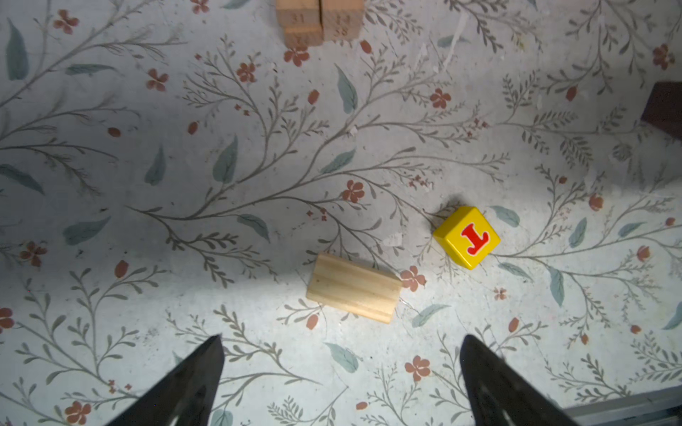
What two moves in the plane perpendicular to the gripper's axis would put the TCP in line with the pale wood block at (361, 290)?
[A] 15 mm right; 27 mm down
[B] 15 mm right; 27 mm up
A
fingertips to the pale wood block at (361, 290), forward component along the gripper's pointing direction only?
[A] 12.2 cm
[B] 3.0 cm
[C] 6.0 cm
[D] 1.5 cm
C
